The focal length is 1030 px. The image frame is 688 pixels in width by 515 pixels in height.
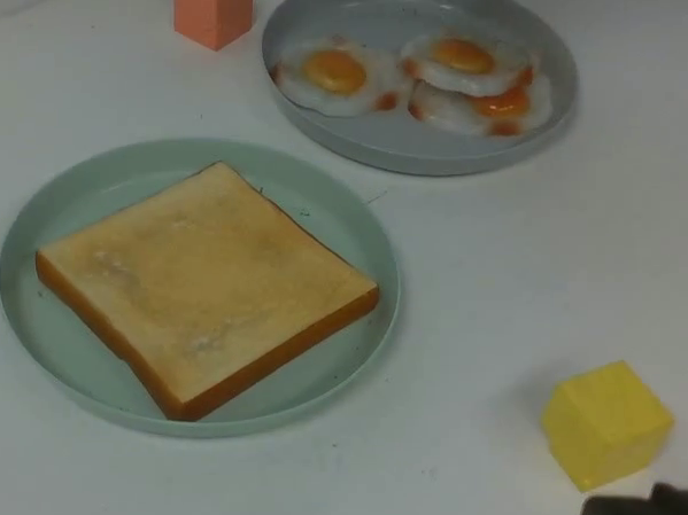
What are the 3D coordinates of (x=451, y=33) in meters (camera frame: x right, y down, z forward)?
(0.067, -0.141, 0.676)

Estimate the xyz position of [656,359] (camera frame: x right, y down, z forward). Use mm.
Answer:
(144, 48, 496)

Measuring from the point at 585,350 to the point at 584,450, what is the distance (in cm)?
7.8

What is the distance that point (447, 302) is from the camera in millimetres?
506

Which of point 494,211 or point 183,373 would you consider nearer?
point 183,373

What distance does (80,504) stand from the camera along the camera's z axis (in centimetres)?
39.4

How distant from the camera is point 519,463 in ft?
1.445

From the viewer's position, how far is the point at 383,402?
0.455 meters

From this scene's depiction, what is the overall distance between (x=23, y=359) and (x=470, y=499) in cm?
20.0

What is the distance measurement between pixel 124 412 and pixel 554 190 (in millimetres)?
281

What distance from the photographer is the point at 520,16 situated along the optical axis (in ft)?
2.219

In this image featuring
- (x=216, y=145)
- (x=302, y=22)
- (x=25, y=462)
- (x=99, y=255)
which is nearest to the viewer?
(x=25, y=462)

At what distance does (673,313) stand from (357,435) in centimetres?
17.9

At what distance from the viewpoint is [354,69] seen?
0.620 metres

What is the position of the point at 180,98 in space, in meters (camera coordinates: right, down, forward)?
(-0.094, -0.092, 0.598)

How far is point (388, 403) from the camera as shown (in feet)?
1.489

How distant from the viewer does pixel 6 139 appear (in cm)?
55.0

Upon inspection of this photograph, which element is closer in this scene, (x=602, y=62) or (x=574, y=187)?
(x=574, y=187)

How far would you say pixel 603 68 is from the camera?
67.6 centimetres

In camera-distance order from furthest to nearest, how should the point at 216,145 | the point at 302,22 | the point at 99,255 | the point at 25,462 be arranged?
the point at 302,22
the point at 216,145
the point at 99,255
the point at 25,462

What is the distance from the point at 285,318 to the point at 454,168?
16.0cm

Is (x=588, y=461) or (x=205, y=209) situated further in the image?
(x=205, y=209)

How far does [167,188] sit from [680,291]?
25.9 cm
